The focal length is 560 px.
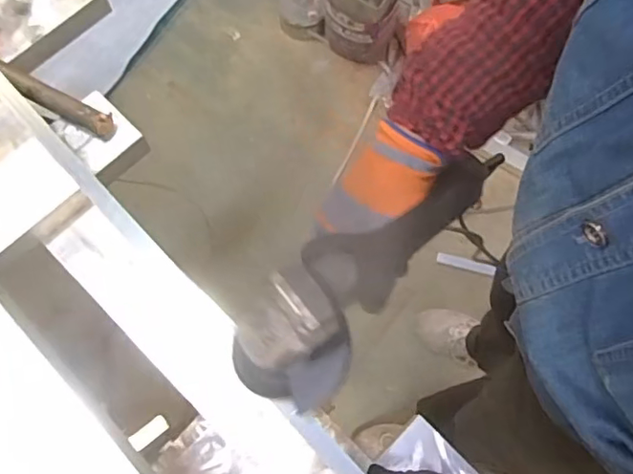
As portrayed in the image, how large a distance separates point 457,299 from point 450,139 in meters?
1.043

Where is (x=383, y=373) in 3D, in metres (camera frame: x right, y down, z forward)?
(0.165, 0.333, 1.361)

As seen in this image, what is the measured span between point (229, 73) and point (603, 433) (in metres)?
1.523

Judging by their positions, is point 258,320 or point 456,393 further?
point 456,393

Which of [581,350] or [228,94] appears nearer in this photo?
[581,350]

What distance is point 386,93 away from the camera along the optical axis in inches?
61.99

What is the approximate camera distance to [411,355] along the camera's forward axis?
1.374m

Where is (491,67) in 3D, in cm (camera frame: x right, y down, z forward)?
(13.2, -12.7, 41.8)

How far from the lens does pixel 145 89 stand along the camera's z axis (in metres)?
1.631

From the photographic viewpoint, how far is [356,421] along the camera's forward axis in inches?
52.73

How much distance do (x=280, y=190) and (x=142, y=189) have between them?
0.374 m

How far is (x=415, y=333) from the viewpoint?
138.1cm

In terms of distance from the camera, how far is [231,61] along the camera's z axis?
167.5 cm

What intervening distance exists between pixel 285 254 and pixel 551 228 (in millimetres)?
1138

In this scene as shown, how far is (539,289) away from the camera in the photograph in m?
0.352

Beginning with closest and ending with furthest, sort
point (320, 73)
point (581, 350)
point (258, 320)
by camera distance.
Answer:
1. point (581, 350)
2. point (258, 320)
3. point (320, 73)

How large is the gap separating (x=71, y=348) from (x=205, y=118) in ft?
2.395

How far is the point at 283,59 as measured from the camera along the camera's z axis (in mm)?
1664

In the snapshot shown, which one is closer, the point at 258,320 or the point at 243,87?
the point at 258,320

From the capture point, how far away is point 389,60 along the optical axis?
5.330 feet

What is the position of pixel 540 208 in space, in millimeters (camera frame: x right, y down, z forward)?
(138, -17, 342)

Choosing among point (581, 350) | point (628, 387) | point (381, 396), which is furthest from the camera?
point (381, 396)

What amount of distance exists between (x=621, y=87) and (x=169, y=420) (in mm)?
1266
